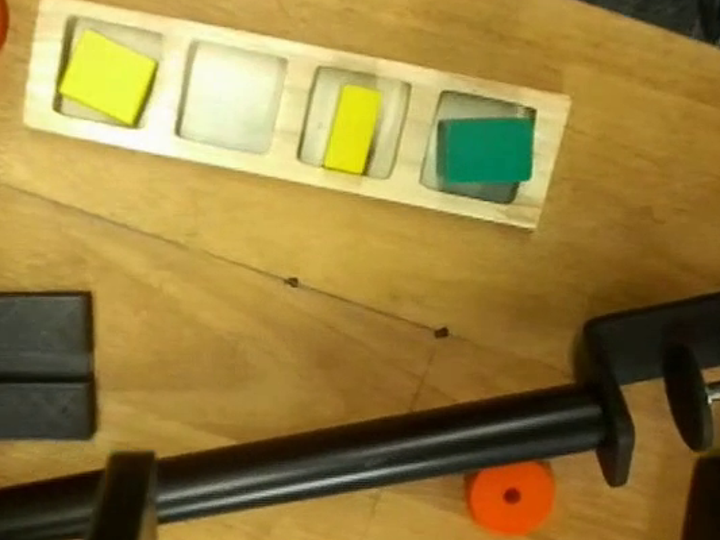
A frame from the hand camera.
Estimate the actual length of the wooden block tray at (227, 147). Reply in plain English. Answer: The physical length of the wooden block tray at (227, 147) comes to roughly 8.4 inches.
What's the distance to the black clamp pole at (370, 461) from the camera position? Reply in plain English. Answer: From where the picture was taken, the black clamp pole at (370, 461) is about 15.8 inches away.
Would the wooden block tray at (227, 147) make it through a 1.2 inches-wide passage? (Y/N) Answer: N
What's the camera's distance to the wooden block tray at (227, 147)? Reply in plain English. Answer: In camera coordinates, the wooden block tray at (227, 147) has a depth of 16.0 inches.
